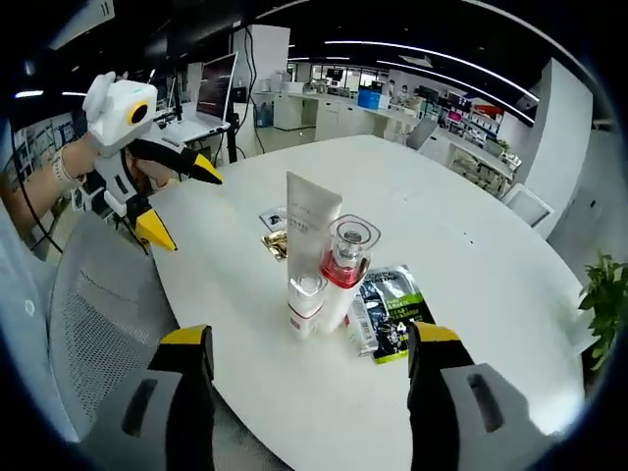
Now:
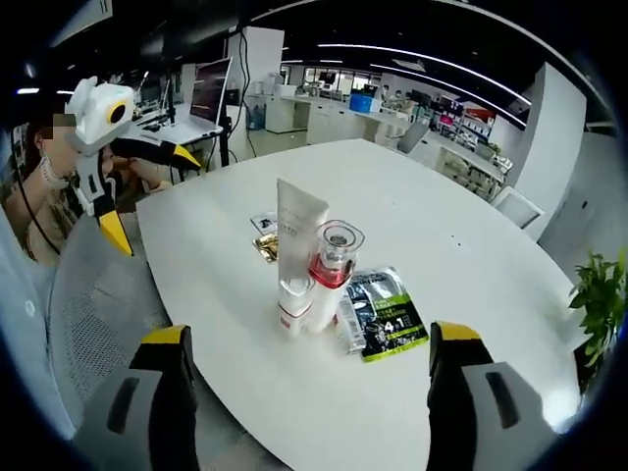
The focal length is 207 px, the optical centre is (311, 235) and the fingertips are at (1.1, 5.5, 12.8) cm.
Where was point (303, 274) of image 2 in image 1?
[315, 273]
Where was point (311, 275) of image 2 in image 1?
[323, 274]
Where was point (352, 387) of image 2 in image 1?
[363, 389]
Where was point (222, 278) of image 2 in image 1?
[230, 276]
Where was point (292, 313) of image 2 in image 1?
[303, 314]
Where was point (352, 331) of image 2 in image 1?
[364, 332]
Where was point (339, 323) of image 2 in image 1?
[350, 323]
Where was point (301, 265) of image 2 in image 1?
[313, 263]
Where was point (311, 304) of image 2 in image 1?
[322, 304]
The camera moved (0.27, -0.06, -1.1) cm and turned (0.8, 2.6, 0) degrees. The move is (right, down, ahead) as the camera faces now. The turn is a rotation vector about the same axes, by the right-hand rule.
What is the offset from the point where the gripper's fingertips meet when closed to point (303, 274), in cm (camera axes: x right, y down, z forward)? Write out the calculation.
Match in image 1: (315, 273)
Lens distortion: small
Corrected for the turn = (315, 273) rotated by (-0.8, -2.6, 0) degrees = (306, 276)
Disparity in x = 306 - 303 = 3 px, too small to triangulate
Estimated depth ≈ 19.5 cm
Right of the camera = (x - centre x) * depth / focal length = (303 - 311) * 19.5 / 207 = -0.8 cm
Down from the camera = (y - centre y) * depth / focal length = (274 - 235) * 19.5 / 207 = 3.7 cm
Offset = (right, down, depth) - fingertips = (-0.8, 3.7, 19.5) - (1.1, 5.5, 12.8) = (-1.9, -1.8, 6.7) cm
Would closing now pinch that exact spot? no
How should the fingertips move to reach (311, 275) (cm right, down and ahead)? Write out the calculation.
Match in image 1: (323, 274)
Lens distortion: small
Corrected for the turn = (323, 274) rotated by (-0.8, -2.6, 0) degrees = (314, 277)
Disparity in x = 314 - 311 = 3 px, too small to triangulate
Estimated depth ≈ 19.3 cm
Right of the camera = (x - centre x) * depth / focal length = (311 - 311) * 19.3 / 207 = 0.0 cm
Down from the camera = (y - centre y) * depth / focal length = (275 - 235) * 19.3 / 207 = 3.7 cm
Offset = (right, down, depth) - fingertips = (0.0, 3.7, 19.3) - (1.1, 5.5, 12.8) = (-1.1, -1.8, 6.5) cm
Would closing now pinch that exact spot? no
